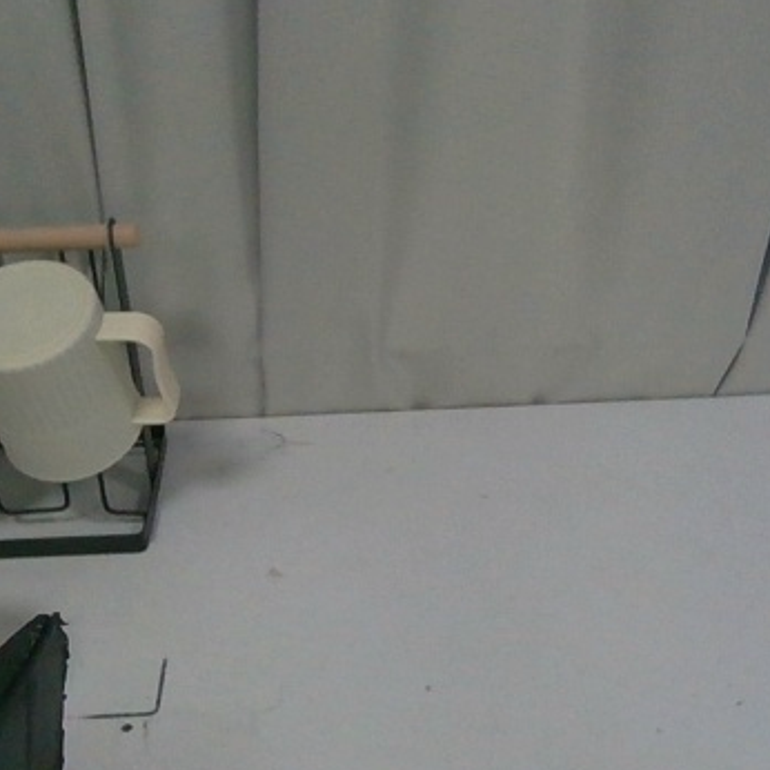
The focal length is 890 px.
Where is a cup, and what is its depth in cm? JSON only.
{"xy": [34, 341], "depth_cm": 42.2}
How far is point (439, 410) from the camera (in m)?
0.650
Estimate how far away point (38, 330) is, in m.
0.426
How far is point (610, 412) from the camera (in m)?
0.639
